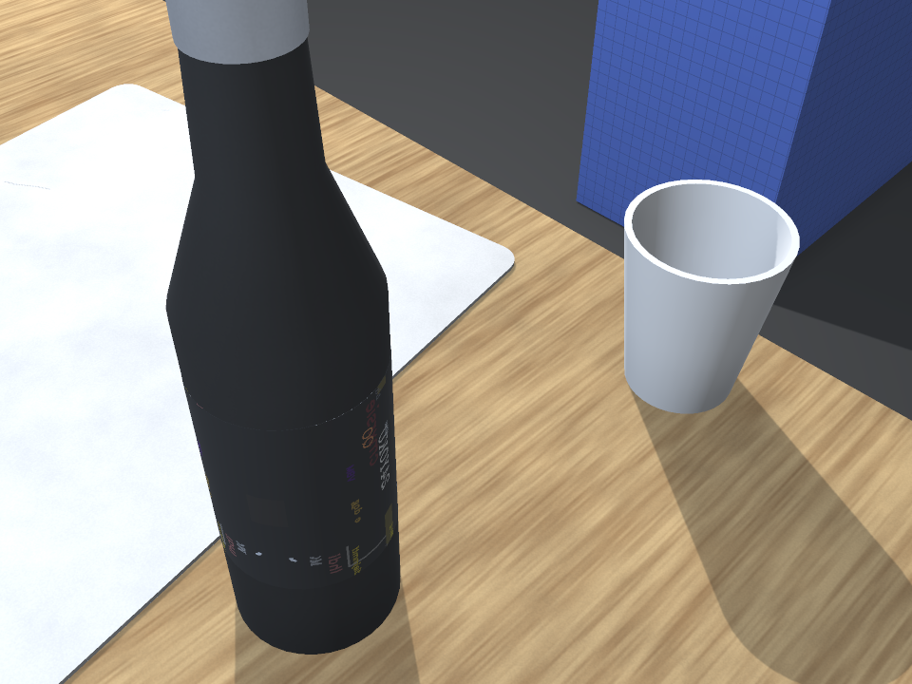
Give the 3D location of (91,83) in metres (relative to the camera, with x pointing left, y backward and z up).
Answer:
(0.226, -0.634, 0.160)

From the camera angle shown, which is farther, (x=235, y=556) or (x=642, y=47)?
(x=642, y=47)

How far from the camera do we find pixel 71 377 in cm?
44.5

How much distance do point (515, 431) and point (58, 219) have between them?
0.886ft

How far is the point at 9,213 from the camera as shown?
531mm

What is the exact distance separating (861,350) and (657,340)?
1319 millimetres

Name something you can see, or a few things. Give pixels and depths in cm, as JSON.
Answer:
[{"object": "bottle", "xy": [282, 336], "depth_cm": 25.5}]

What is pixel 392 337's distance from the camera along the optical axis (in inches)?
18.34

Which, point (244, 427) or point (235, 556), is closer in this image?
point (244, 427)

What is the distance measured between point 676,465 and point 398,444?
0.374 feet

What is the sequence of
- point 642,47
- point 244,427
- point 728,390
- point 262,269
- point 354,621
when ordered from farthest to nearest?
point 642,47
point 728,390
point 354,621
point 244,427
point 262,269

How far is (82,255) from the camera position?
0.507 meters

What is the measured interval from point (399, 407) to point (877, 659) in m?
0.206

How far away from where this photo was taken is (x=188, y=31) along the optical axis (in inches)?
8.43

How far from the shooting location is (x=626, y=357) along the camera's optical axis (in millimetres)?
441

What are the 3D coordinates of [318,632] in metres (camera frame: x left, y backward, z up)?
(0.046, -0.343, -0.097)

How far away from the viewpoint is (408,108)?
212.1cm

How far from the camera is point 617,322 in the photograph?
0.479m
